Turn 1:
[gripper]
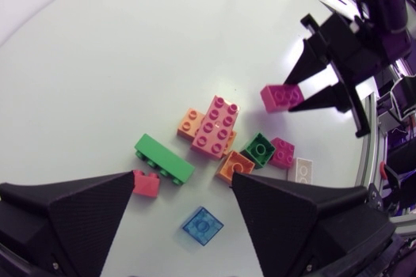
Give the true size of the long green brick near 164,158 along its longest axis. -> 6.3 cm
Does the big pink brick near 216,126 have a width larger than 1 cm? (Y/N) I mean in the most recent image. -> Y
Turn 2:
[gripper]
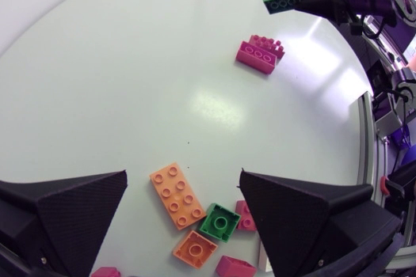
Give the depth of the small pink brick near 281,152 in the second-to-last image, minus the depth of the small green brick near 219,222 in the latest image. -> 3.7 cm
